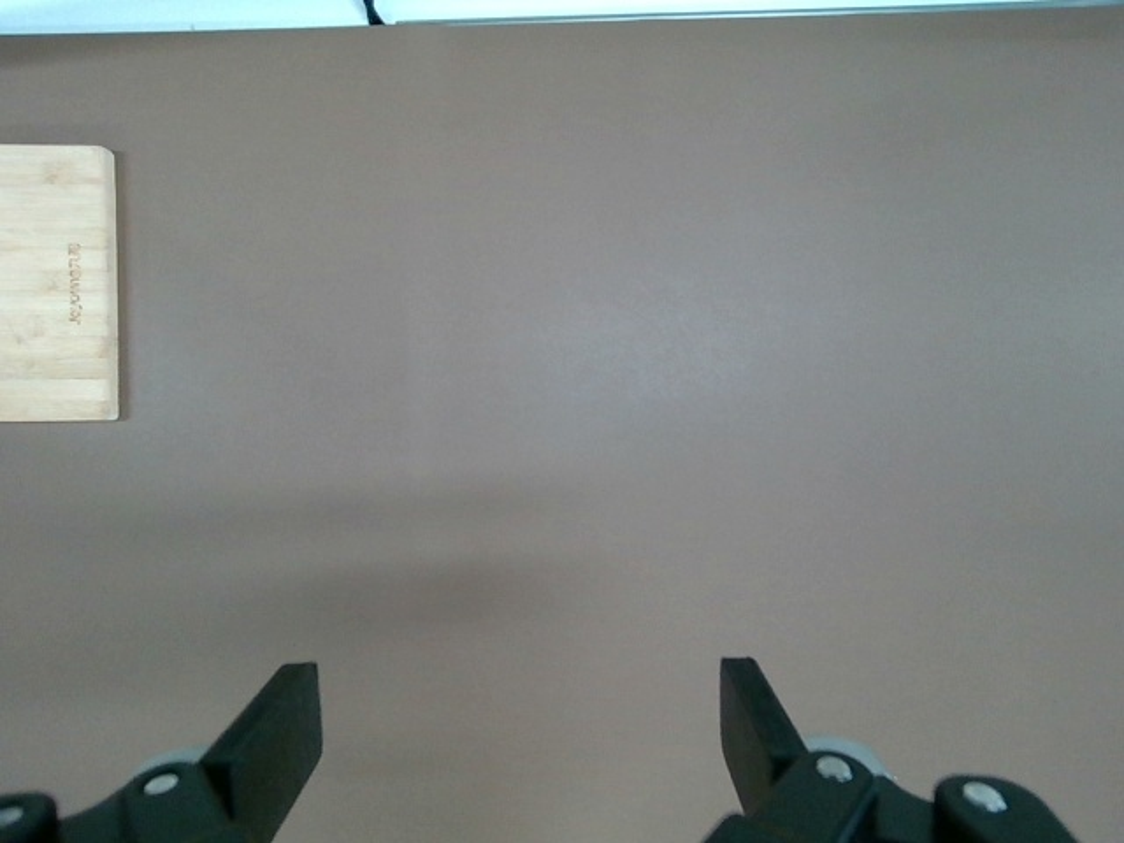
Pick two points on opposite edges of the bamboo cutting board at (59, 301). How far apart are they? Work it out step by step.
Real span ~ 24.0 cm
Edges: (59, 146), (59, 420)
Span in the image = 420 - 146 = 274 px
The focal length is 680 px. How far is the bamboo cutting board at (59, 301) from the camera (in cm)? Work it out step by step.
Distance from the camera = focal length * real span / span in the image = 680 * 24.0 / 274 = 59.6 cm
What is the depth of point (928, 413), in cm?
61.7
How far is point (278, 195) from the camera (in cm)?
60.6
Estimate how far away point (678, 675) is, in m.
0.62
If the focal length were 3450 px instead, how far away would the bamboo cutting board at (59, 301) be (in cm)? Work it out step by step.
Distance from the camera = focal length * real span / span in the image = 3450 * 24.0 / 274 = 302.2 cm
